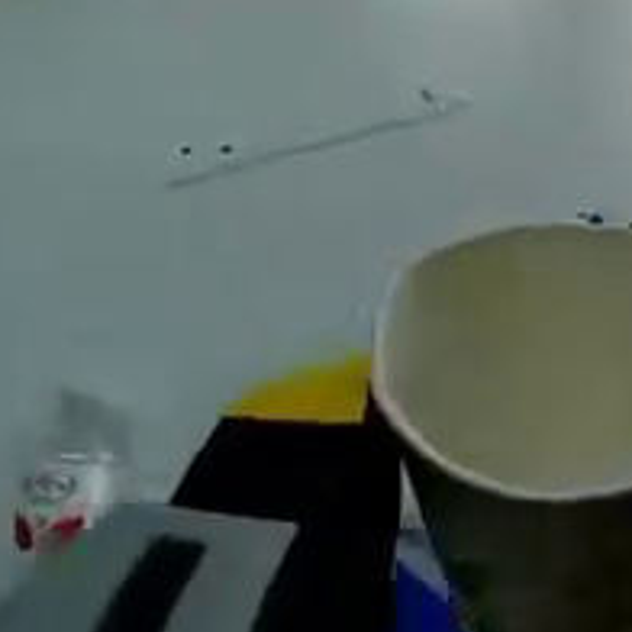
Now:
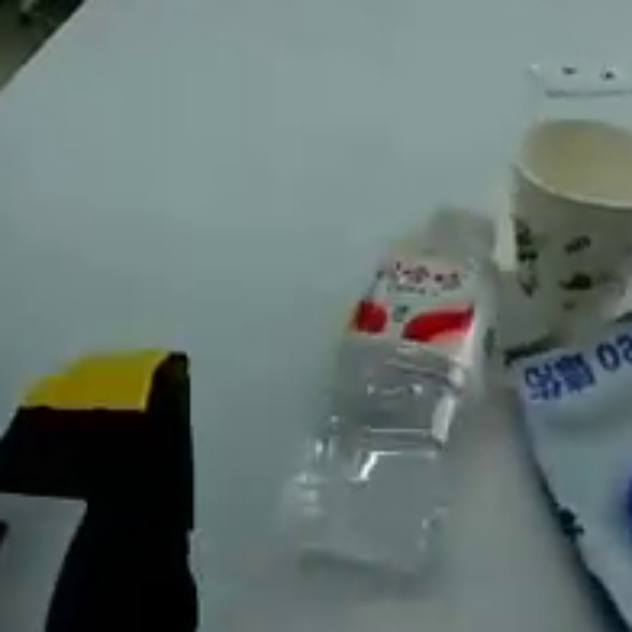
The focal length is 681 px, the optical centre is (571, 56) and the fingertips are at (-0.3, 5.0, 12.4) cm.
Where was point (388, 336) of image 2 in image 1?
[33, 553]
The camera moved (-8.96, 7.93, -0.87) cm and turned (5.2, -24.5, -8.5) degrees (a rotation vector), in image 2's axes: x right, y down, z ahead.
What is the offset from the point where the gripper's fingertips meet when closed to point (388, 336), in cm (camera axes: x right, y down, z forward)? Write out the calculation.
Same point in image 1: (33, 553)
Lens distortion: too large to triangulate
Depth ~ 21.3 cm
Right of the camera ~ -6.3 cm
Down from the camera ~ 9.6 cm
From the fingertips = (right, down, depth) - fingertips = (-6.3, 9.6, 21.3) - (-0.3, 5.0, 12.4) = (-6.0, 4.6, 8.9) cm
Between the fingers? no
